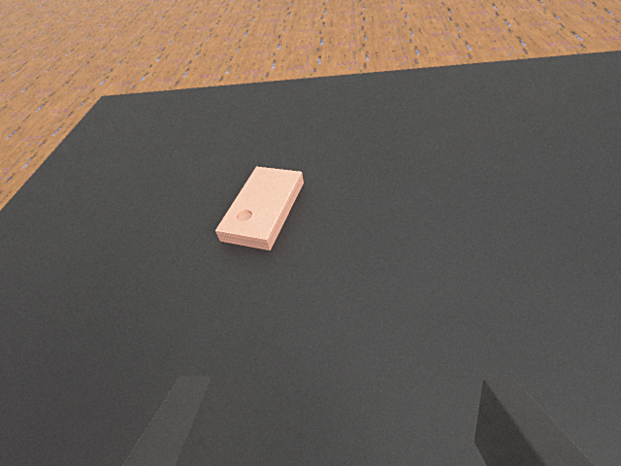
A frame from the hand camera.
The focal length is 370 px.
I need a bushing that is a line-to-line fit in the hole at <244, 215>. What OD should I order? approximately 1 cm
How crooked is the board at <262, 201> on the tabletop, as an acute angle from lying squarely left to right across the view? approximately 72 degrees
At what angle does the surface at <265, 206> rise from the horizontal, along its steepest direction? approximately 0 degrees
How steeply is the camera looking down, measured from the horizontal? approximately 48 degrees
